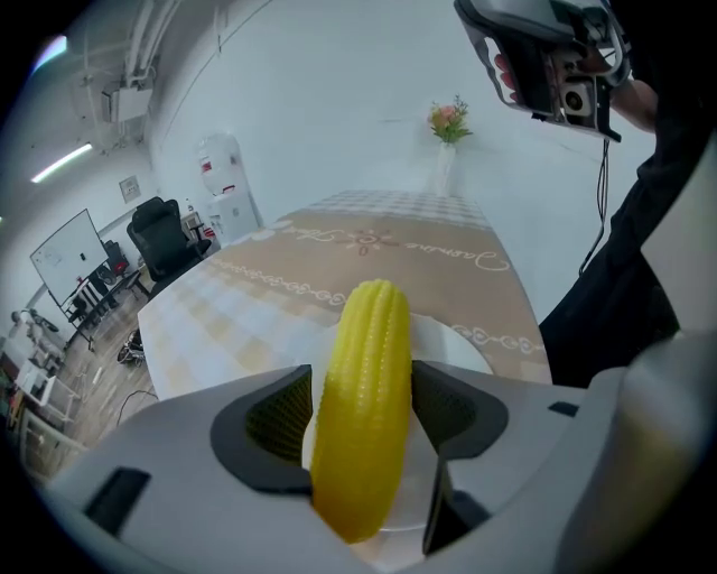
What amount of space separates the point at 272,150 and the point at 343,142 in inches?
20.54

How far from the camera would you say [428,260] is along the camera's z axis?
247 mm

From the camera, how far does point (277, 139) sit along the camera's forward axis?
77.6cm

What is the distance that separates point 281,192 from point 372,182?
671 millimetres

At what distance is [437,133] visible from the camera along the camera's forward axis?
1.467 ft

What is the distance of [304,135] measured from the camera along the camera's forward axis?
0.71 meters

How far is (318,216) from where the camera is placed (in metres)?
0.46

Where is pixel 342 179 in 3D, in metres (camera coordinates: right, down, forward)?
(-0.095, -0.539, 0.796)

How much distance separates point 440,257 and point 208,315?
354 mm

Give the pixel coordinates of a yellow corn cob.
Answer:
[364,404]

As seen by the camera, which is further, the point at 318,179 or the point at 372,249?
the point at 318,179

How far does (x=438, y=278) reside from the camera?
211 millimetres

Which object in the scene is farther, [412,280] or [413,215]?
[413,215]

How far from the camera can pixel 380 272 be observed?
0.757 feet

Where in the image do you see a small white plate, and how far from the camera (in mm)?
[461, 350], 125 mm

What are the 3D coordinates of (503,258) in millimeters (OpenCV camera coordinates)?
(245, -43, 237)

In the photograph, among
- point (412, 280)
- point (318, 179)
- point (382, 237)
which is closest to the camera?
point (412, 280)

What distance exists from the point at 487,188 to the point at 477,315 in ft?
2.18

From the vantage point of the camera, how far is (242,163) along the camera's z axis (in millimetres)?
969
